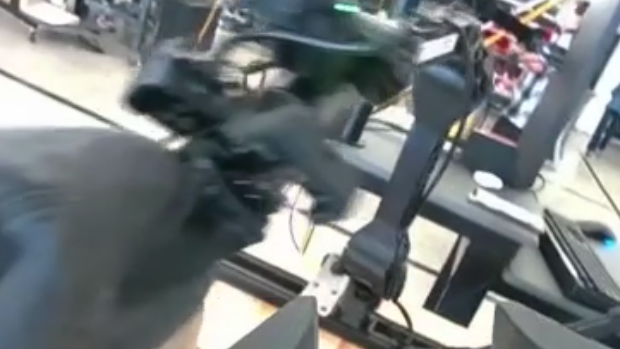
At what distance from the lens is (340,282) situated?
29.12 inches

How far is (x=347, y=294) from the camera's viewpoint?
29.05 inches

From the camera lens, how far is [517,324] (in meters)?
0.090

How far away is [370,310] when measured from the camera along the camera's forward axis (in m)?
0.736
